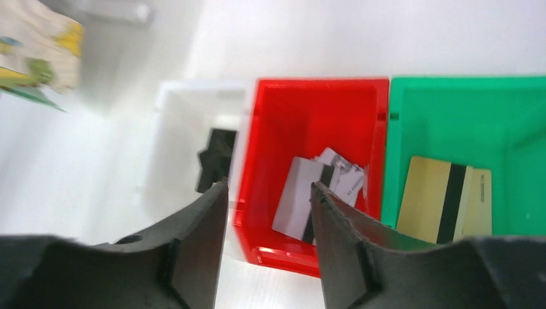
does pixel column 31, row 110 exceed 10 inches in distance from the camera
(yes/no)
Yes
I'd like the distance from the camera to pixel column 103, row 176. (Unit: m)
0.417 meters
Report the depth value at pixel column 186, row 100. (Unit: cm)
32.8 centimeters
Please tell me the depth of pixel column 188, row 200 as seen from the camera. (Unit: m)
0.356 meters
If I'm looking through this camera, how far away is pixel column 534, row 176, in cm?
21.4 centimeters
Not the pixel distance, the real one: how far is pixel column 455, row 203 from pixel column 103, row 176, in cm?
45.4 centimeters
